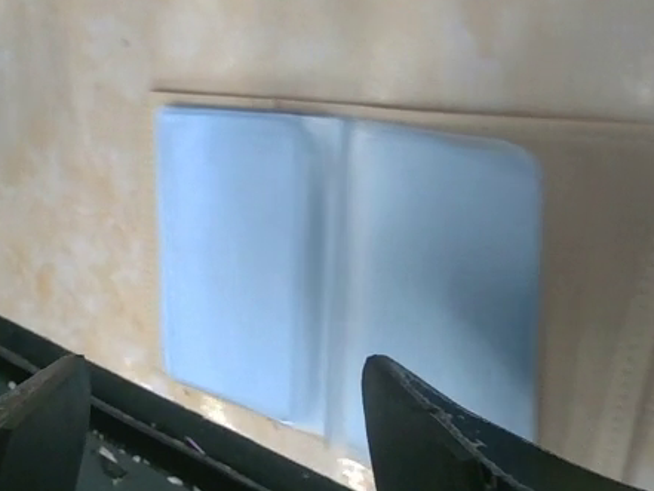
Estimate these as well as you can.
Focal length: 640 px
The real-world distance between the spot at (134, 488) and the spot at (171, 168) is approximately 6.1 inches.
Taking depth into account, the spot at (236, 429) and the spot at (169, 364) are 1.3 inches apart.
In this image, the depth of the spot at (346, 168) is roughly 7.0 inches.
Relative to the spot at (236, 429), the spot at (134, 488) is further back by 1.8 inches.
Going straight from the spot at (346, 168) to the spot at (427, 390) covers 3.0 inches.
The photo places the spot at (527, 195) at a depth of 6.1 inches.
Between the spot at (427, 390) and the spot at (171, 168), the one that comes first in depth is the spot at (427, 390).
